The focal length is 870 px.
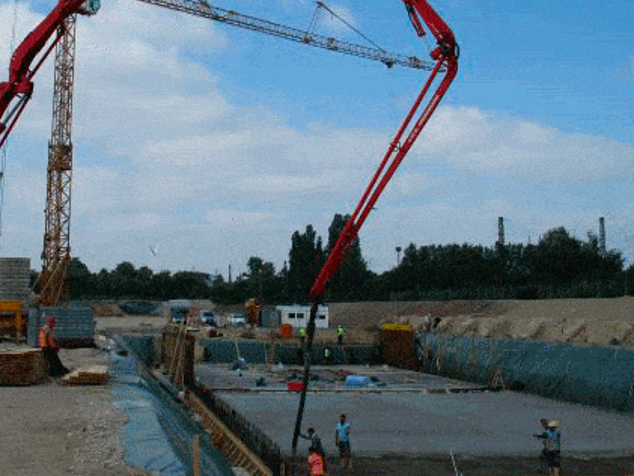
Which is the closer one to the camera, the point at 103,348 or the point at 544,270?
the point at 103,348

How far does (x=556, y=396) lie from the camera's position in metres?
29.5

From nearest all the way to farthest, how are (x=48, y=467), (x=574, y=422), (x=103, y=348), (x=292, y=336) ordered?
(x=48, y=467), (x=574, y=422), (x=103, y=348), (x=292, y=336)

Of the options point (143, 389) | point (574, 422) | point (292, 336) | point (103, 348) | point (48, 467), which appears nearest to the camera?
point (48, 467)

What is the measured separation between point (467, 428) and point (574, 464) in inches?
189

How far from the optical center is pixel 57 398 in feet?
58.0

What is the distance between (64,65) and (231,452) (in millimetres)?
41870

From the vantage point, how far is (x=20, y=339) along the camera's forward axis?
31.3 meters

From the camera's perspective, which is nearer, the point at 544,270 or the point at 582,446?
the point at 582,446

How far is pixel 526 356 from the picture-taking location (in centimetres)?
3181

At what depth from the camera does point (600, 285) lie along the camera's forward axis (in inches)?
2335

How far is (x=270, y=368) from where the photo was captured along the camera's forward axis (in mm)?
39478

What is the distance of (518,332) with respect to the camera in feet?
135

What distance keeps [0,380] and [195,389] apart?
37.0 feet

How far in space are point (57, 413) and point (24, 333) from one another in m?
18.0

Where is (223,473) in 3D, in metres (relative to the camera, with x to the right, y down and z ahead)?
(-1.47, 3.64, 13.61)

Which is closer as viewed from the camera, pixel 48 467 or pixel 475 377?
pixel 48 467

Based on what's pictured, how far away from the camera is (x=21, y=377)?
19.8 m

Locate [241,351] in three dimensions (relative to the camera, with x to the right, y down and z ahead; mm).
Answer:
(-3739, 5558, 42802)

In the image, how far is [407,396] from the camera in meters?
29.9

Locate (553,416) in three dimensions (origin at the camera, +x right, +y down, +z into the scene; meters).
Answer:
(6.50, 4.92, 25.50)

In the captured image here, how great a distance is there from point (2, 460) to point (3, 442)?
1431 millimetres

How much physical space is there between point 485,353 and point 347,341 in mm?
12611
